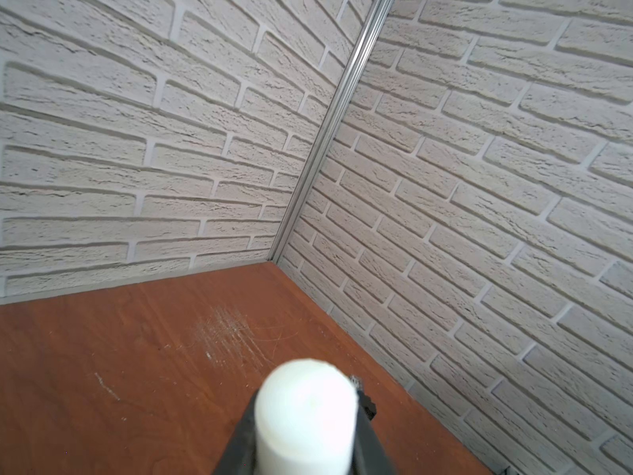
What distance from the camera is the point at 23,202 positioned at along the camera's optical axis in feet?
1.16

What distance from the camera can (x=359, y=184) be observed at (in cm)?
70.8

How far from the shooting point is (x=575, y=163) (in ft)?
1.58

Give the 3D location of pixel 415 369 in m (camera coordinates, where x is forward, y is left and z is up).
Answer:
(0.650, -0.239, -0.301)

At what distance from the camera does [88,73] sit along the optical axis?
1.128 feet

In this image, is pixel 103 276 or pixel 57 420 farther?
pixel 103 276

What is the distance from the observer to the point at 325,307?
78.5 cm

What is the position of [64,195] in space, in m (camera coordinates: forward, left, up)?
(0.385, 0.379, 0.059)

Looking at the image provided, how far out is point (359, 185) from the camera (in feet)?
2.32

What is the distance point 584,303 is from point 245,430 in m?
0.64

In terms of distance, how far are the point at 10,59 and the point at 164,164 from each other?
0.21 meters

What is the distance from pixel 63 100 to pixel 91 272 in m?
0.27

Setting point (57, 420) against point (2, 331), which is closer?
point (57, 420)

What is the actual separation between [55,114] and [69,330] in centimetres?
28.1

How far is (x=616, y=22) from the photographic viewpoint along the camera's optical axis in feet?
1.48

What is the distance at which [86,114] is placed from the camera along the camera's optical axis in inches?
14.24

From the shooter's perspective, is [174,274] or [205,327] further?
[174,274]

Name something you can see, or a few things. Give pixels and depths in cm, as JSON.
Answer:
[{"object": "white tube", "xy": [306, 416], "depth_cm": 5.6}]
